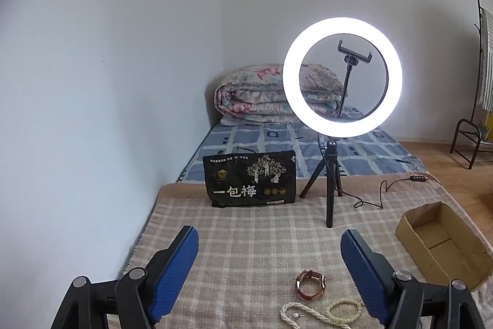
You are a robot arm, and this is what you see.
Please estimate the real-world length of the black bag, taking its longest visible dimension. about 236 mm
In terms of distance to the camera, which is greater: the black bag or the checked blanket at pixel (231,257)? the black bag
